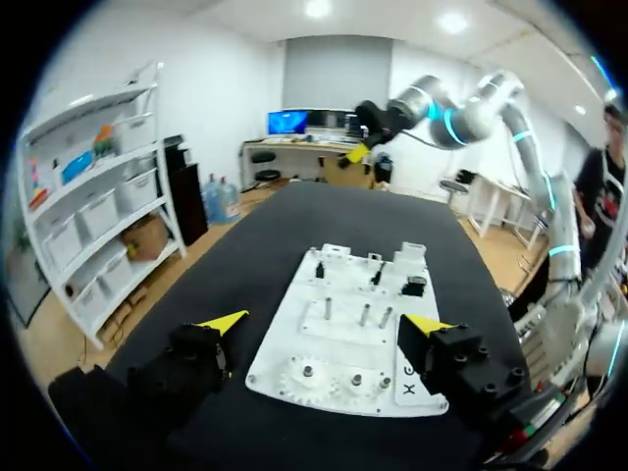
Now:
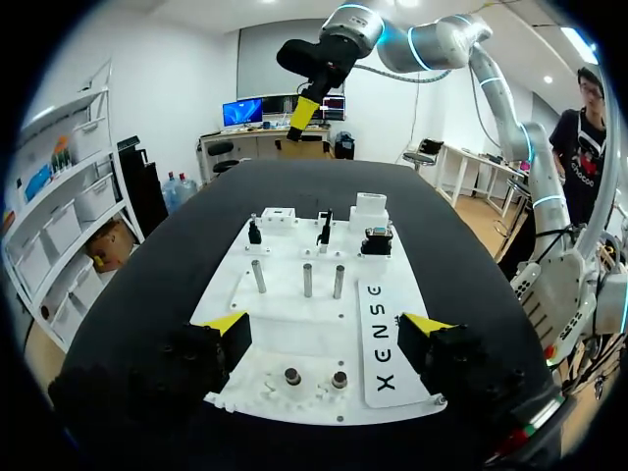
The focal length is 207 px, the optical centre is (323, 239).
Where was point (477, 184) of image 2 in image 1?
[507, 215]
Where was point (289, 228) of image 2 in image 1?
[345, 265]
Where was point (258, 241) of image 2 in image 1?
[322, 276]
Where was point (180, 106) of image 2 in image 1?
[225, 110]
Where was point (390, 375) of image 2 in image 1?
[412, 384]
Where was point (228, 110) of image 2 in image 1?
[272, 119]
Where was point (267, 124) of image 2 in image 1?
[310, 137]
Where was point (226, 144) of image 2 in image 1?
[269, 154]
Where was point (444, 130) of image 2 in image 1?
[481, 160]
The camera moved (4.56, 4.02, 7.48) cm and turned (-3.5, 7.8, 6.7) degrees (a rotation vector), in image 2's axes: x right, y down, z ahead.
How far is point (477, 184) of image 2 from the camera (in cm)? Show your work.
Match in image 1: (507, 215)
Lens distortion: too large to triangulate
Estimated depth ≈ 267.5 cm
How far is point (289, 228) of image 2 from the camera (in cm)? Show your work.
Match in image 1: (345, 265)
Lens distortion: small
Corrected for the turn = (345, 265) rotated by (3.5, -7.8, -6.7) degrees = (319, 251)
Disparity in x = 319 - 289 = 30 px
Pixels from centre = 319 - 323 = -4 px
Depth = (focal length · move right - pixels from centre · move ahead) / disparity = (207 · 4.56 - (-4) · 7.48) / 30 = (943.92 - (-29.92)) / 30 = 973.84 / 30 = 32.5 cm
